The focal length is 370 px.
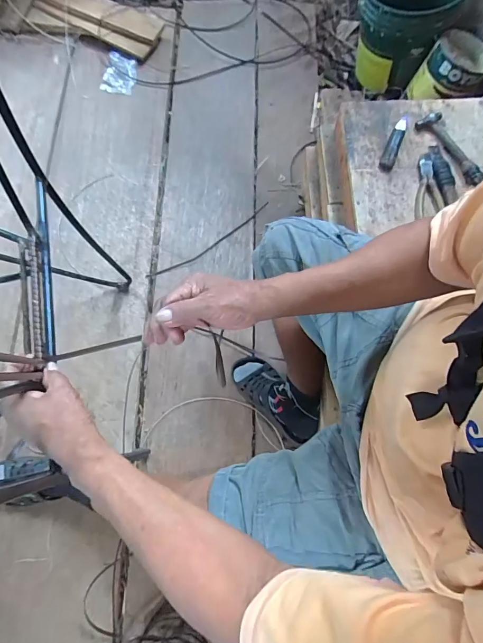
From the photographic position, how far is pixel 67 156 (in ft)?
3.489

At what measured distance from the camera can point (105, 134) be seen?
3.680 ft

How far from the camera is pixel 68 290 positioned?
0.945 meters

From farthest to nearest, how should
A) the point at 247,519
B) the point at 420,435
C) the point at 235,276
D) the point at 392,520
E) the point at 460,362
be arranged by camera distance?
the point at 235,276
the point at 247,519
the point at 392,520
the point at 420,435
the point at 460,362

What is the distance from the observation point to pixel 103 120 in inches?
44.32

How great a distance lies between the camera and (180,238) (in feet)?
3.319

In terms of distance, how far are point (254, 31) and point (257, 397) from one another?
1.262 meters

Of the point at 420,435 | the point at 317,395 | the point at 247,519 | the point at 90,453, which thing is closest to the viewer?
the point at 420,435

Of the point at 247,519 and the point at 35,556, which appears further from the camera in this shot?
the point at 35,556

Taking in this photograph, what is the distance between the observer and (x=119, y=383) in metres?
0.902

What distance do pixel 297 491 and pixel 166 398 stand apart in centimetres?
47.3

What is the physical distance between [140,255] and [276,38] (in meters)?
0.944

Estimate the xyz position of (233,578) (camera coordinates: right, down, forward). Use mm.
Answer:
(-6, 206, 299)

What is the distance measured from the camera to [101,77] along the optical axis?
3.805 feet

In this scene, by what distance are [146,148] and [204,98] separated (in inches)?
10.52

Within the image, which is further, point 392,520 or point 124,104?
point 124,104

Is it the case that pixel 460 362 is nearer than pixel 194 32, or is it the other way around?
pixel 460 362

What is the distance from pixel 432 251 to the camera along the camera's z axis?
0.382m

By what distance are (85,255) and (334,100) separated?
0.933 meters

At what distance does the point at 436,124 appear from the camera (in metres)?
0.760

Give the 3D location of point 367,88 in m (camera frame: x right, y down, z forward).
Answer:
(0.424, -0.785, 1.260)

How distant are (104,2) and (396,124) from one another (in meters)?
1.058

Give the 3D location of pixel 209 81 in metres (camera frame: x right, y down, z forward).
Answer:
(-0.104, -0.779, 1.214)
